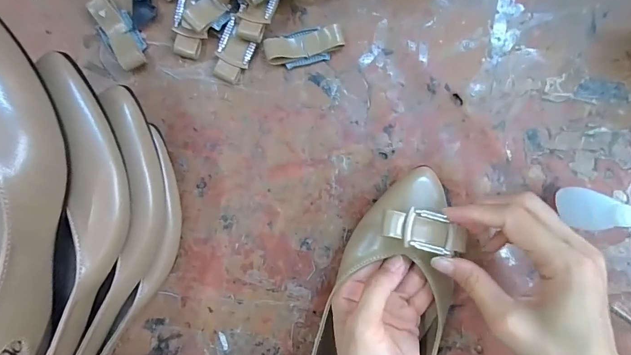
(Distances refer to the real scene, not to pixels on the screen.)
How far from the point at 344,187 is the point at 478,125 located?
0.126 metres

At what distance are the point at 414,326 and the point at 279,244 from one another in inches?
4.91

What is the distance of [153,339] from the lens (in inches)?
11.47

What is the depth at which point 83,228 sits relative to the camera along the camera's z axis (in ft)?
0.682

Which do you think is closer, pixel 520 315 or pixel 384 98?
pixel 520 315

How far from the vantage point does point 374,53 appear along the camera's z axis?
28.9 cm

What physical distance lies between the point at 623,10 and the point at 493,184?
0.190 m

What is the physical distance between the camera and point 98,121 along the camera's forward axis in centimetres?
21.2

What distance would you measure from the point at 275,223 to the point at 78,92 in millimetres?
164

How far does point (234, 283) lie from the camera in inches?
11.55

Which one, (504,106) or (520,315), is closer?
(520,315)

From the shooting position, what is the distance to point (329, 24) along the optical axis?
28.7 centimetres

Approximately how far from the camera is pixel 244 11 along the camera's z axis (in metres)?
0.274

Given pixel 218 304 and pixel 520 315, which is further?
pixel 218 304

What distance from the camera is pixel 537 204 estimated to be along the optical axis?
21.4cm

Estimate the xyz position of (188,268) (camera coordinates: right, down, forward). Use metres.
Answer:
(-0.107, 0.078, 0.291)

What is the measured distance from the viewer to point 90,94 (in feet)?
0.693

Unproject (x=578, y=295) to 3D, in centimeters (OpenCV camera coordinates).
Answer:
(14.1, 6.3, 18.2)

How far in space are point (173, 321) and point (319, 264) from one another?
13.3cm

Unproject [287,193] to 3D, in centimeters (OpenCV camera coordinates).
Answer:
(-2.4, 1.3, 29.2)

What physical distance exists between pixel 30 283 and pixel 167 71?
183 mm
